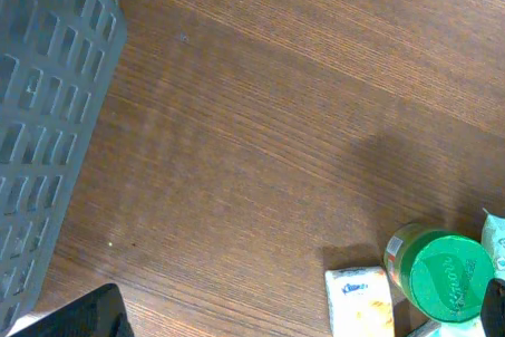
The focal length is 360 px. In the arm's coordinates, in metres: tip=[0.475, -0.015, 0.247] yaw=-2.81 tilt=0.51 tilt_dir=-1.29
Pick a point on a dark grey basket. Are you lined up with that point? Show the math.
Dark grey basket: at (39, 31)
Spot straight below the gripper: (298, 224)
Error right in the picture ~ -0.167 m
Error up in the picture ~ 0.130 m
Picture right, in the arm's axes = (cos(yaw), sin(yaw)) = (cos(-2.81), sin(-2.81)) = (-0.946, -0.326)
Picture up, in the arm's axes = (-sin(yaw), cos(yaw)) = (0.326, -0.946)
Move = error right * picture right + error up * picture up = -0.167 * (-0.946, -0.326) + 0.130 * (0.326, -0.946) = (0.200, -0.069) m
New position = tip + move = (0.475, -0.015) + (0.200, -0.069) = (0.675, -0.084) m
Distance to move = sqrt(0.200**2 + (-0.069)**2) = 0.212 m
Lined up (within 0.02 m)? 0.212 >= 0.02, so no
